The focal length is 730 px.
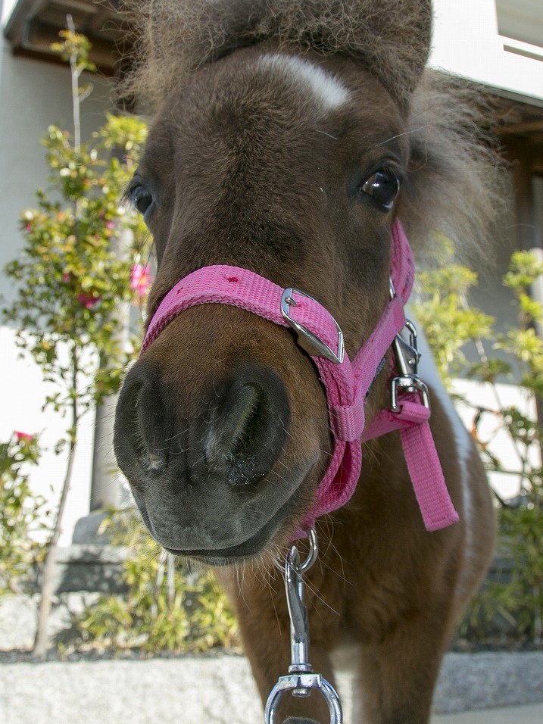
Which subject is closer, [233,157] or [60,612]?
[233,157]

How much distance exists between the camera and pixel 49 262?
12.5 ft

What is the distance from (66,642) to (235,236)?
3381 millimetres

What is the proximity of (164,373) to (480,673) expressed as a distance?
12.2ft

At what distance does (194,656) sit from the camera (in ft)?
11.7

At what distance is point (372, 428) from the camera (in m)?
1.71

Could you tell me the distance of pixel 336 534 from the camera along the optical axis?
5.98 ft

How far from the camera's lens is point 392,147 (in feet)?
5.30

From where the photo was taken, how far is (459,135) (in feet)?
7.00

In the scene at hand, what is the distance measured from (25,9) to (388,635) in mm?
5293

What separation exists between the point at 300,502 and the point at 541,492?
4557 millimetres

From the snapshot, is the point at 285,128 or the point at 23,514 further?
the point at 23,514

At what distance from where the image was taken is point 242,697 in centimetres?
346

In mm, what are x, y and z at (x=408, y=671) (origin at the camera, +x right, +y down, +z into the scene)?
(348, 786, 1909)

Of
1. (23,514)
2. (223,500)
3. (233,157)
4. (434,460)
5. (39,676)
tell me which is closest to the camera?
(223,500)

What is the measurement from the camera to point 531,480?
5.04m

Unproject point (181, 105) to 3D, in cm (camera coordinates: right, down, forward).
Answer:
(-21, -58, 162)

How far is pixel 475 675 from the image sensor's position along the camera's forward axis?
4082 mm

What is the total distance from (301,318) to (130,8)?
1722mm

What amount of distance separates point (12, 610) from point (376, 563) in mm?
2802

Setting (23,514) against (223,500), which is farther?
(23,514)

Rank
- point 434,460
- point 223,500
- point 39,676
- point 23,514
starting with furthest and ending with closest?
point 23,514 > point 39,676 > point 434,460 > point 223,500

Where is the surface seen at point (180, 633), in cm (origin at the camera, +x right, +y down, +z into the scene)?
(-45, 135, 370)
